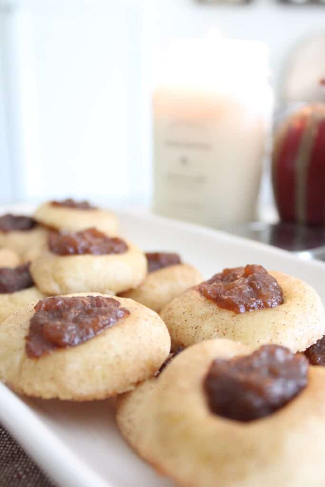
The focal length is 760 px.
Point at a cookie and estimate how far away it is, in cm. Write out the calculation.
Location: (88, 264)
Opposite edges: (31, 265), (145, 262)
Apparent span = √((145 − 31)² + (265 − 262)²) = 114 px
True span ≈ 5.3 cm
Distance = focal length × true span / apparent span = 760 × 5.3 / 114 = 35.3 cm
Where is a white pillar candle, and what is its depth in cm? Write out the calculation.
Location: (210, 129)
Opposite edges: (203, 223), (218, 37)
Apparent span = √((218 − 203)² + (223 − 37)²) = 187 px
True span ≈ 11.5 cm
Distance = focal length × true span / apparent span = 760 × 11.5 / 187 = 46.7 cm
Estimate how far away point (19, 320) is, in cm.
30.5
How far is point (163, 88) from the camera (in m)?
0.474
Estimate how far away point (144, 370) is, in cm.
28.9
